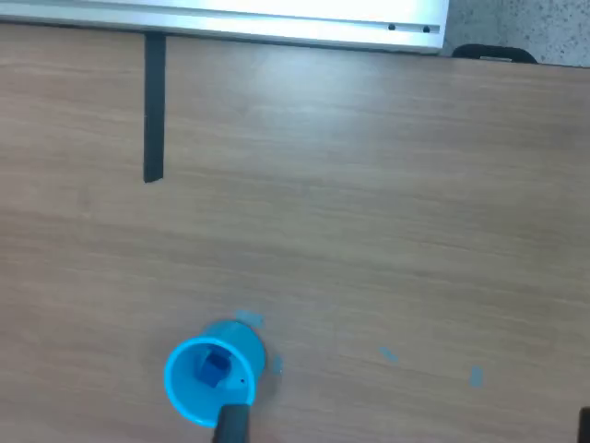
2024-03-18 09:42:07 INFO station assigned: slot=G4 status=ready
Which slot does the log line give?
The log line gives slot G4.
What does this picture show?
It shows a blue cup with a small dark blue cube inside it on a wood-grain surface, seen from above.
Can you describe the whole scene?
A wood-grain surface fills most of the view, with a cup holding a small cube near the bottom. A metal rail runs along the top edge, and a dark strip lies on the surface below it. There are a few small marks on the surface, and dark tips poke in at the bottom and right edges.
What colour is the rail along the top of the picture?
The rail is silver.
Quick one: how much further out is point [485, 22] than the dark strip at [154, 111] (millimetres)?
About 616mm
